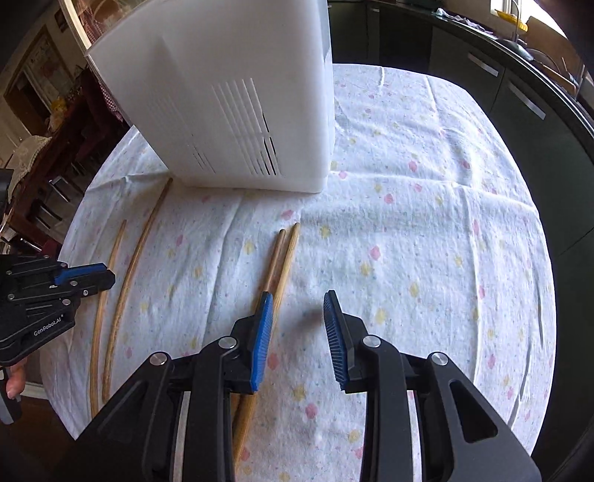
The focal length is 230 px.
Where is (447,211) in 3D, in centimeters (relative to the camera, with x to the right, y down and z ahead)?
(11.4, -2.5, 14.3)

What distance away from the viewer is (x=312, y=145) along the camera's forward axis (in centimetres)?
12.1

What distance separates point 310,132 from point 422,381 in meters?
0.127

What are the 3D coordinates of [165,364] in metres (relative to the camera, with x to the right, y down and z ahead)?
(-0.047, 0.043, 0.064)

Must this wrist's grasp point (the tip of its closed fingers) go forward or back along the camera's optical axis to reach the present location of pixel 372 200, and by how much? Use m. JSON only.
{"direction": "forward", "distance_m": 0.026}

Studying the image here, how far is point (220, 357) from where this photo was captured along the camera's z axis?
71 millimetres

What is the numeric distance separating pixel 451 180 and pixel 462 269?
79 mm

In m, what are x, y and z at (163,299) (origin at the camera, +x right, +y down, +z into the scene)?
(-0.099, 0.041, 0.148)

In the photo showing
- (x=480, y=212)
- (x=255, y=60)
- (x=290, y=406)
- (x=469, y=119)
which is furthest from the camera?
(x=469, y=119)

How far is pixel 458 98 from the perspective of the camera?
8.36 inches

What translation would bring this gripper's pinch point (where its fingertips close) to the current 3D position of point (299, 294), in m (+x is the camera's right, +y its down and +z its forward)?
(0.001, -0.006, 0.007)

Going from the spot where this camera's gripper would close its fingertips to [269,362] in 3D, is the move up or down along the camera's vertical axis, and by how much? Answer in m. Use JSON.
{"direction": "down", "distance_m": 0.033}

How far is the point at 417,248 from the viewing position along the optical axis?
13.7 cm

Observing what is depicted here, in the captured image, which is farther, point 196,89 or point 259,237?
point 259,237

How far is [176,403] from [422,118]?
0.976 feet

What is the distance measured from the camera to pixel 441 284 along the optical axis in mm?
124

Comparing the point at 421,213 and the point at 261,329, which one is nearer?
the point at 261,329

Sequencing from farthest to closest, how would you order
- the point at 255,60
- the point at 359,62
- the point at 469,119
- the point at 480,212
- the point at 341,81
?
the point at 359,62
the point at 341,81
the point at 469,119
the point at 480,212
the point at 255,60

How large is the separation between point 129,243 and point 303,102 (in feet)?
0.641

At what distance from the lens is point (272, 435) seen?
100 millimetres

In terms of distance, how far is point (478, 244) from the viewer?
12.9 cm

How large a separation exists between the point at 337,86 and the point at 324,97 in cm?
19.5

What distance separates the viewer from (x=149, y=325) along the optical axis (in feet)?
0.461

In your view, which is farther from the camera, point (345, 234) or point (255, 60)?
point (345, 234)

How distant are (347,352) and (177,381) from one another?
0.209 feet

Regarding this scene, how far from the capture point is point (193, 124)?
0.381ft

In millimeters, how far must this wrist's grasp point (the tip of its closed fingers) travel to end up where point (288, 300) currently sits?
9
